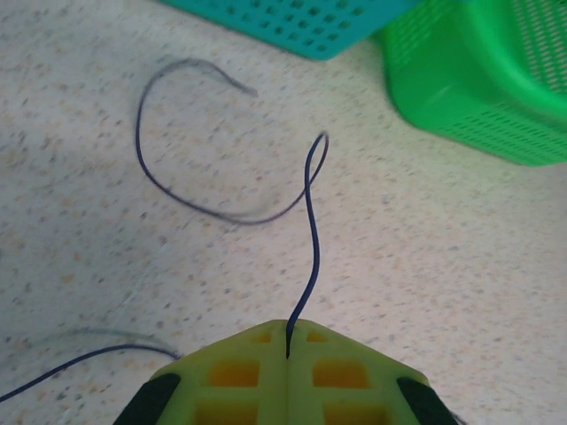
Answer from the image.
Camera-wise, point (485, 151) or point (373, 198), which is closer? point (373, 198)
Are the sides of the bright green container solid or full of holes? The sides of the green container are full of small holes.
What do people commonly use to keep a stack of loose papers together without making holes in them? A paper clip
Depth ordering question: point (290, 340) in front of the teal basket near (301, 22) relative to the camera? yes
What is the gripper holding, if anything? The gripper is holding a thin, dark blue wire or cord.
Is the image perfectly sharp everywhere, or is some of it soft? Some of it is soft
